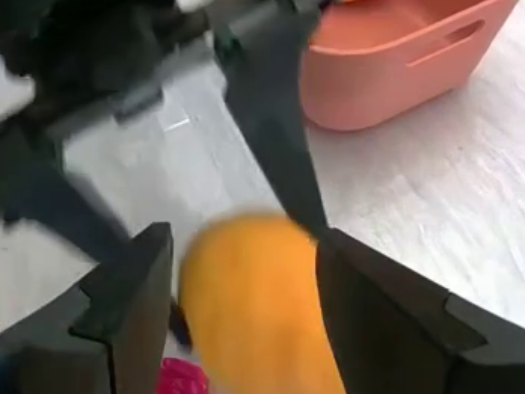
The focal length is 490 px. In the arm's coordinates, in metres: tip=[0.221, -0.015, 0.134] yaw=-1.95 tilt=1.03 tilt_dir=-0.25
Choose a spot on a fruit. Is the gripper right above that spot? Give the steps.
Fruit: at (263, 308)
Where the gripper would land: (270, 304)
Gap right in the picture ≈ -0.003 m
Gap up in the picture ≈ -0.001 m
Picture right, in the arm's axes = (cos(yaw), sin(yaw)) = (cos(-1.95), sin(-1.95)) = (-0.370, -0.929)
Picture up, in the arm's axes = (-sin(yaw), cos(yaw)) = (0.929, -0.370)
Move = gap right * picture right + gap up * picture up = -0.003 * (-0.370, -0.929) + (-0.001) * (0.929, -0.370) = (0.000, 0.003) m
Goal = tip + move = (0.221, -0.015) + (0.000, 0.003) = (0.221, -0.012) m
Distance to move = sqrt(0.000^2 + 0.003^2) = 0.003 m
Lined up (within 0.02 m)? 0.003 < 0.02, so yes
